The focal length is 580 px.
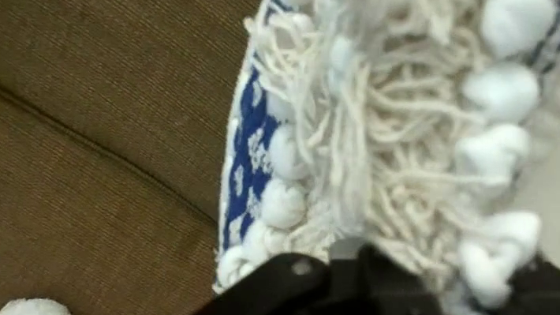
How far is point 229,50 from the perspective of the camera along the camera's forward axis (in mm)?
557

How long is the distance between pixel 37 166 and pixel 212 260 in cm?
20.7

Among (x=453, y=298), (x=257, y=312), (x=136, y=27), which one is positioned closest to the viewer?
(x=257, y=312)

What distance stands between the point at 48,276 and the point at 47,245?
0.037 meters

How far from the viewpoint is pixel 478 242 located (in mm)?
123

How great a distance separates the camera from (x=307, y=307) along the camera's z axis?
4.52 inches

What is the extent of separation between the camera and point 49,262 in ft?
2.095

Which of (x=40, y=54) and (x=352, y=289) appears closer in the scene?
(x=352, y=289)

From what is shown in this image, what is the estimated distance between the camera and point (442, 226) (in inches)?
4.91

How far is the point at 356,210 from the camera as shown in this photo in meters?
0.128

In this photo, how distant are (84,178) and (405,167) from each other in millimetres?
544

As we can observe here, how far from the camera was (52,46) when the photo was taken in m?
0.583

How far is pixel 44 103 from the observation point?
1.997 feet

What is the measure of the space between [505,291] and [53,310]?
595 mm

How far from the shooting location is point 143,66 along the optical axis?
22.67 inches

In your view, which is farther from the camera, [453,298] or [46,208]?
[46,208]

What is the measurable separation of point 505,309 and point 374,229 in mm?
32

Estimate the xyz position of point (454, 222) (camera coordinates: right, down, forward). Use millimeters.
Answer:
(38, 14, 124)

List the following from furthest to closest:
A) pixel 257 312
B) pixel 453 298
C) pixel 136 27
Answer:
1. pixel 136 27
2. pixel 453 298
3. pixel 257 312

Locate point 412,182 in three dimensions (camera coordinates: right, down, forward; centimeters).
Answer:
(2.9, 0.6, 12.5)

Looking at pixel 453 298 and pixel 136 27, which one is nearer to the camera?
pixel 453 298

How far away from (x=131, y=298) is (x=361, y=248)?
0.553 metres

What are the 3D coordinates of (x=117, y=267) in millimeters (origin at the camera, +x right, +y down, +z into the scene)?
(-175, 119, 631)
